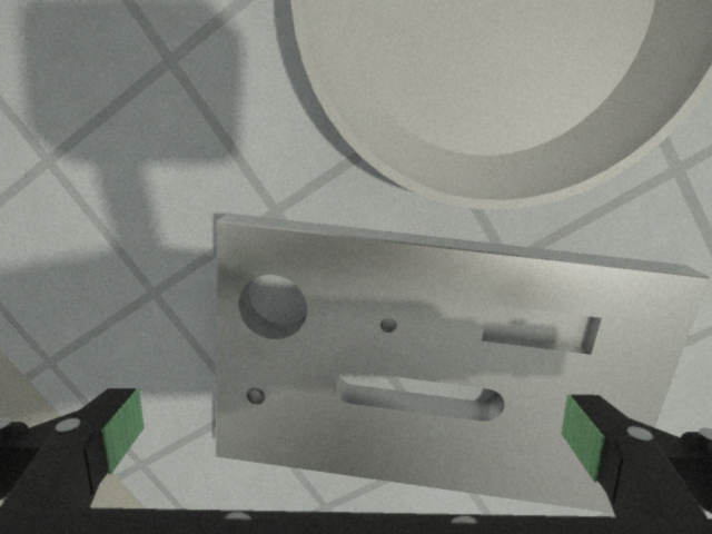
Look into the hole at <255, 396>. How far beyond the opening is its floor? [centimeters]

0.8

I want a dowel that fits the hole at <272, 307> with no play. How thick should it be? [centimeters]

2.4

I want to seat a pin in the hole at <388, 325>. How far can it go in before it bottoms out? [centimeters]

0.4

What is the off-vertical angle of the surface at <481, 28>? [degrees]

90

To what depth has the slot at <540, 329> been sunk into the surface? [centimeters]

0.5

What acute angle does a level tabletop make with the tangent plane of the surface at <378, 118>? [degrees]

54

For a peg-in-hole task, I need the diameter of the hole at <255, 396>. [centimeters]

0.7

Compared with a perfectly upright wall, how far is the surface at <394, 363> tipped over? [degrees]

90

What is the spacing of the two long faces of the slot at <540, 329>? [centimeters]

1.3

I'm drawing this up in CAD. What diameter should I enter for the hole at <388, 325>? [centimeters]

0.6

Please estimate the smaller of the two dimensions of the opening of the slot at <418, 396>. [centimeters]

1.3

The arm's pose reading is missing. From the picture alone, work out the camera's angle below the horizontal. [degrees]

72

